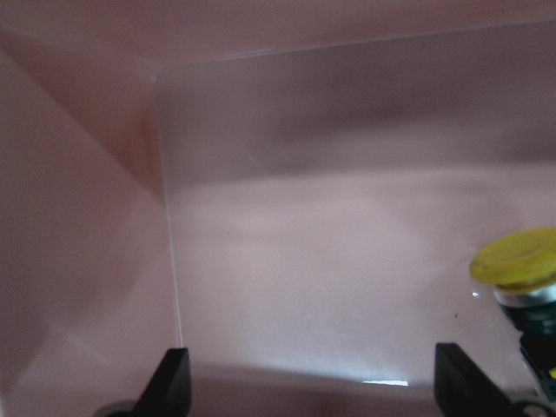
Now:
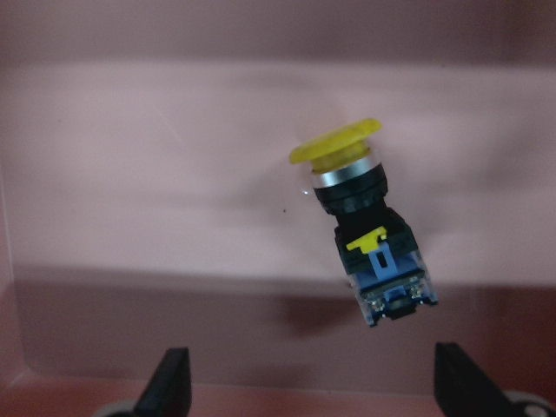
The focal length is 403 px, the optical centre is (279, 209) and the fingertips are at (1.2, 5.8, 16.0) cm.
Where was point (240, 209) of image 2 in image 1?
[407, 313]
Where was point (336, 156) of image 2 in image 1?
[534, 279]
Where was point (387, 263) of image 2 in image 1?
out of view
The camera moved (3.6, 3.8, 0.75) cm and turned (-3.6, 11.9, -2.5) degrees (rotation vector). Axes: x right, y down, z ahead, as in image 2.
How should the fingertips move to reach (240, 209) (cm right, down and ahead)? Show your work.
Same point in image 1: (407, 313)
Lens distortion: small
Corrected for the turn = (407, 313) rotated by (3.6, -11.9, 2.5) degrees = (314, 286)
Shift in y = 286 − 209 = 77 px
Pixels from centre = 286 − 209 = 77 px
Depth = (focal length × move down − pixels from centre × move ahead) / shift = (403 × 3.8 − 77 × 0.75) / 77 = (1531.4 − 57.75) / 77 = 1473.65 / 77 = 19.1 cm
Right of the camera = (x − centre x) × depth / focal length = (240 − 279) × 19.1 / 403 = -1.8 cm
Down from the camera = (y − centre y) × depth / focal length = (209 − 209) × 19.1 / 403 = 0.0 cm
From the fingertips = (right, down, depth) − fingertips = (-1.8, 0.0, 19.1) − (1.2, 5.8, 16.0) = (-3.0, -5.8, 3.1) cm
If I closed now, would that point be between the fingertips? no
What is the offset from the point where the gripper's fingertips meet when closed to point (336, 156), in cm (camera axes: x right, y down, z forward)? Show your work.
Same point in image 1: (534, 279)
Lens distortion: small
Corrected for the turn = (534, 279) rotated by (3.6, -11.9, 2.5) degrees = (425, 256)
Shift in y = 256 − 156 = 100 px
Pixels from centre = 256 − 209 = 47 px
Depth = (focal length × move down − pixels from centre × move ahead) / shift = (403 × 3.8 − 47 × 0.75) / 100 = (1531.4 − 35.25) / 100 = 1496.15 / 100 = 15.0 cm
Right of the camera = (x − centre x) × depth / focal length = (336 − 279) × 15.0 / 403 = 2.1 cm
Down from the camera = (y − centre y) × depth / focal length = (156 − 209) × 15.0 / 403 = -2.0 cm
From the fingertips = (right, down, depth) − fingertips = (2.1, -2.0, 15.0) − (1.2, 5.8, 16.0) = (0.9, -7.8, -1.0) cm
If I closed now, would that point be between the fingertips? no
